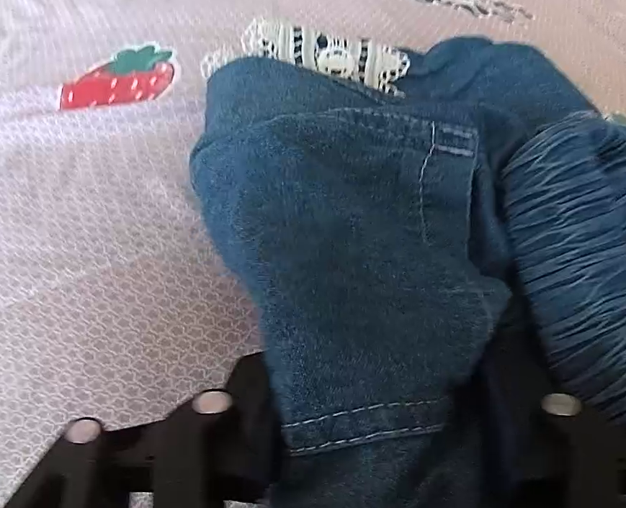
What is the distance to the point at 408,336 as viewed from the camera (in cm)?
9.0

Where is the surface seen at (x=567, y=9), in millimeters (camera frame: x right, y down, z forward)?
(231, -228, 318)

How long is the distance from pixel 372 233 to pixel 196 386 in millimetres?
72

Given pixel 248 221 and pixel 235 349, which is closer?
pixel 248 221

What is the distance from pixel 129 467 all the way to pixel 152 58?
0.203 m

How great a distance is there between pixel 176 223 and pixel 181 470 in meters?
0.107

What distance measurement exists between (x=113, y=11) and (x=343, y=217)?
230mm

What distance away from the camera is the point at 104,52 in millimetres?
208

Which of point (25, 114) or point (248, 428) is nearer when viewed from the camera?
point (248, 428)

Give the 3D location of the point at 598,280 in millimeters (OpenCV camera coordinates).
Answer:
(69, 8, 92)

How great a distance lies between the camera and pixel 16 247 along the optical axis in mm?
144

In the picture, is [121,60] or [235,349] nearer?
[235,349]

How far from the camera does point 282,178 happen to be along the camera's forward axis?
0.353 ft

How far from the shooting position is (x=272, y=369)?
0.089m

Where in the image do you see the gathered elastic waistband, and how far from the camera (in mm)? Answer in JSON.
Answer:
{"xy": [587, 223], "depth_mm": 97}

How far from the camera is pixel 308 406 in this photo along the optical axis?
0.270ft

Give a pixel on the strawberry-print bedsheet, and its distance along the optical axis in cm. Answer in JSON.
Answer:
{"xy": [25, 201], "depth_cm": 15.4}

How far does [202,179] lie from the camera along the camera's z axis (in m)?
0.126

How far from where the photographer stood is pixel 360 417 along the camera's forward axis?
3.21 inches
